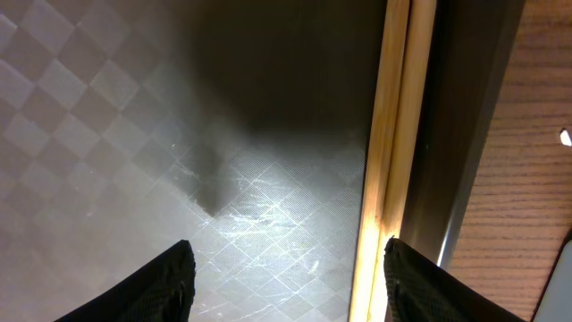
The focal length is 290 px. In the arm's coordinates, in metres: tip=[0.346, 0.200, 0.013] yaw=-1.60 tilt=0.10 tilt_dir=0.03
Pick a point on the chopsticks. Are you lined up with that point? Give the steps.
Chopsticks: at (392, 134)
Where the gripper would land: (283, 228)
Error right in the image ~ 0.036 m
Error up in the image ~ 0.041 m
Image right, in the arm's axes = (cos(yaw), sin(yaw)) = (cos(-1.60), sin(-1.60)) = (-0.029, -1.000)
Image up, in the arm's axes = (-sin(yaw), cos(yaw)) = (1.000, -0.029)
Move = error right * image right + error up * image up = 0.036 * (-0.029, -1.000) + 0.041 * (1.000, -0.029) = (0.040, -0.037) m
New position = tip + move = (0.346, 0.200) + (0.040, -0.037) = (0.386, 0.163) m
Length of the move = sqrt(0.040**2 + (-0.037)**2) = 0.054 m
Lined up (within 0.02 m)? 0.054 >= 0.02, so no
